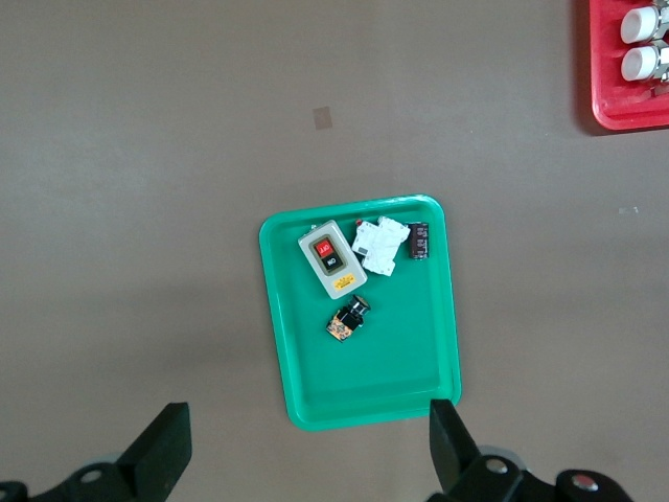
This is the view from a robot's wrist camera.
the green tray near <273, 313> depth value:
58.9 centimeters
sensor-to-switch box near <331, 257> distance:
55.3 centimeters
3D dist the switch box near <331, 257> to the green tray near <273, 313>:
12.3 centimeters
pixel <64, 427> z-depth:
63.5 centimeters
